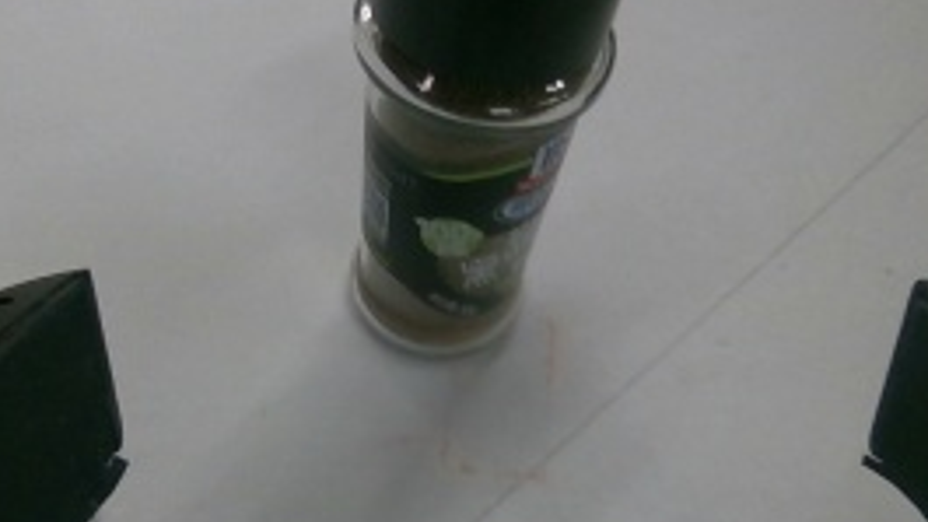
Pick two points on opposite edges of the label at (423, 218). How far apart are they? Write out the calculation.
Actual span ≈ 3.5 cm
Endpoints: (361, 215), (536, 225)
Span in the image = √((536 - 361)² + (225 - 215)²) = 175 px
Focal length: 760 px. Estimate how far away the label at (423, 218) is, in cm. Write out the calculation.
Depth = focal length × actual span / span in the image = 760 × 3.5 / 175 = 15.2 cm
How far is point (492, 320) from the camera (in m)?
0.174
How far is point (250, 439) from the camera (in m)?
0.165
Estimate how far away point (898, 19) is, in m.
0.269
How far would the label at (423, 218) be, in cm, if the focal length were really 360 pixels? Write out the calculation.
Depth = focal length × actual span / span in the image = 360 × 3.5 / 175 = 7.2 cm
